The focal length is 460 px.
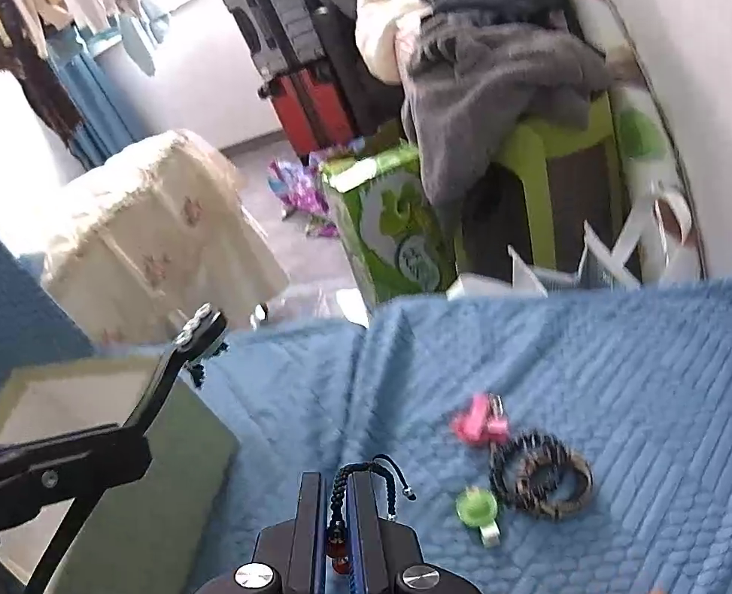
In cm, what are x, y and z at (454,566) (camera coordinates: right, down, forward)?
(5.5, 15.4, 23.3)

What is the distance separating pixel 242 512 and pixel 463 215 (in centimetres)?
68.7

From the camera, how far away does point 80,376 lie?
0.336 m

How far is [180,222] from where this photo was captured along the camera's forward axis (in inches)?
30.25

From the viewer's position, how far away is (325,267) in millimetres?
1289

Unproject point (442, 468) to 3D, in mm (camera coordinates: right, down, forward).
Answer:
(52, 111, 286)

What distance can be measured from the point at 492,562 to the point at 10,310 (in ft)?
1.751

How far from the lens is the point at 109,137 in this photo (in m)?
2.188

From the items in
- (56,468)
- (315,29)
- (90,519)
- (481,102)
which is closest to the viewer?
(56,468)

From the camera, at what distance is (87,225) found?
1.932ft

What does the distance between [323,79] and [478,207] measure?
951 mm

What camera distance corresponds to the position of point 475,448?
291mm

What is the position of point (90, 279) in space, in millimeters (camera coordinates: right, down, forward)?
(-383, -37, 570)

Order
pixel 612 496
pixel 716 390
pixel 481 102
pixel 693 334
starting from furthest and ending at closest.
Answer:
pixel 481 102
pixel 693 334
pixel 716 390
pixel 612 496

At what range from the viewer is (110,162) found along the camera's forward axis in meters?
0.789

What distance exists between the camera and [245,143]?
2399mm

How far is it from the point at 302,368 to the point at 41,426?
294 millimetres

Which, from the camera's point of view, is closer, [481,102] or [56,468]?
[56,468]

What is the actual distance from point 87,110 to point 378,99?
167.9cm

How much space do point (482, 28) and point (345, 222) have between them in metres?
0.437

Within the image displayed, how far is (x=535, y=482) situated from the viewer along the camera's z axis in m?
0.248

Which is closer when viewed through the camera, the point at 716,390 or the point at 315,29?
the point at 716,390

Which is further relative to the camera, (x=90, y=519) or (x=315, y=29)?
(x=315, y=29)
